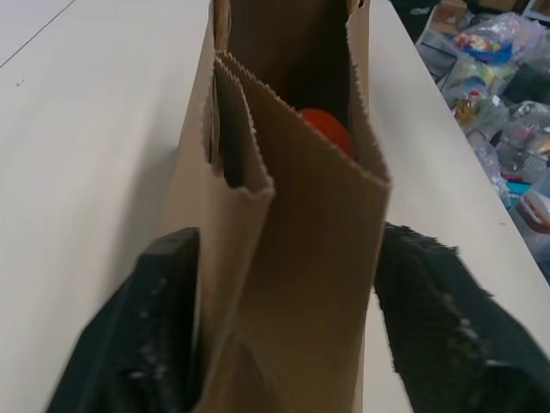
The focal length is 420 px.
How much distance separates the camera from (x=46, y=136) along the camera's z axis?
0.25 m

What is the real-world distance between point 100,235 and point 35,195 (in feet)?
0.15

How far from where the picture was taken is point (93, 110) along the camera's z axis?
28.3 centimetres

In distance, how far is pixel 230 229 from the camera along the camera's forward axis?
2.44 inches

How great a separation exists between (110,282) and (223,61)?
0.14m

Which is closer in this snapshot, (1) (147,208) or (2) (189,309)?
(2) (189,309)

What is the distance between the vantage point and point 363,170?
0.07 metres

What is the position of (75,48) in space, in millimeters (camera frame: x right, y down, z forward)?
(-170, -135, 343)

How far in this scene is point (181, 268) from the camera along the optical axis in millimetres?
74

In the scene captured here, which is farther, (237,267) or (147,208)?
(147,208)

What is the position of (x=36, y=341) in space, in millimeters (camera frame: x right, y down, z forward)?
(-98, 56, 164)

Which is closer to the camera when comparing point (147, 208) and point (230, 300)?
point (230, 300)

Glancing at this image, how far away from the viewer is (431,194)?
0.30 meters

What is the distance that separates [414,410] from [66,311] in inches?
5.97

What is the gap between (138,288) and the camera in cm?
6.7

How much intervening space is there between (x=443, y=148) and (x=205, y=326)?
1.046ft

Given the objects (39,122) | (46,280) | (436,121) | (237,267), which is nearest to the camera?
(237,267)

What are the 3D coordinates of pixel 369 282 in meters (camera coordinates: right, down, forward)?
(0.017, 0.014, 0.075)

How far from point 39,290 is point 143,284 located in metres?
0.14

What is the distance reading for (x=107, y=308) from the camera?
66 millimetres

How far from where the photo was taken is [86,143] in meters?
0.26

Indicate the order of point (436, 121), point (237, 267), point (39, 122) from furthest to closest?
point (436, 121), point (39, 122), point (237, 267)

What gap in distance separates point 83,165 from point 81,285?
0.282ft
